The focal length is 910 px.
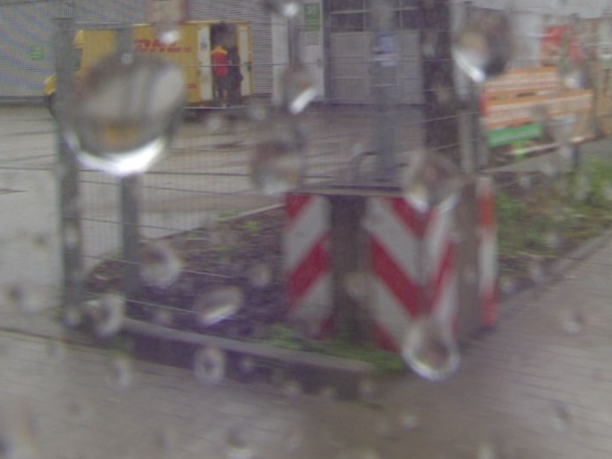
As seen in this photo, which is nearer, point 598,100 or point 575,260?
point 575,260

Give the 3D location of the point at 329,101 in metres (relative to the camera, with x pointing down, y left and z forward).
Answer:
(-3.89, -0.77, 28.66)

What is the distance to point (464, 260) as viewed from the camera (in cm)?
440

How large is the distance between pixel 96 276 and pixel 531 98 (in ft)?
13.2

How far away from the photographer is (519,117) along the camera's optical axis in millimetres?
7732

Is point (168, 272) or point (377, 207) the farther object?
point (168, 272)

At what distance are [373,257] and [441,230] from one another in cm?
38

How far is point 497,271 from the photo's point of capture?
565cm

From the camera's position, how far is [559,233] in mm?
6982

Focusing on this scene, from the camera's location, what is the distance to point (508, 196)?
8081 mm

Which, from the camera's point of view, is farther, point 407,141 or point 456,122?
point 456,122

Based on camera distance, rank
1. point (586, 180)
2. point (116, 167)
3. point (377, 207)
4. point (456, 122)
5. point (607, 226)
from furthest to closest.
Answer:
1. point (586, 180)
2. point (456, 122)
3. point (607, 226)
4. point (116, 167)
5. point (377, 207)

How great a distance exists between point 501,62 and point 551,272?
2.15 metres

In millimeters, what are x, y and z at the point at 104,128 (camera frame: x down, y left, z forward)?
(-562, 1150, 5300)

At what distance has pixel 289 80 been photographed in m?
29.3

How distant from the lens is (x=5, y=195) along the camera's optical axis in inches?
468

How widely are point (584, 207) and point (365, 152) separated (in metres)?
7.41

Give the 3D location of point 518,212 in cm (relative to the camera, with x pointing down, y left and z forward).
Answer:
(-13, -177, 752)

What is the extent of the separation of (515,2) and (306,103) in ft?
23.9

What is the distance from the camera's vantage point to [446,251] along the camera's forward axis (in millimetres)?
4523

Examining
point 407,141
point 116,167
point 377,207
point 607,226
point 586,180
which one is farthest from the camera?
point 586,180

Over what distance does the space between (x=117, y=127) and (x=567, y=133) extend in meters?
4.96

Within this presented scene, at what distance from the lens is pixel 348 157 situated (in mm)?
14598
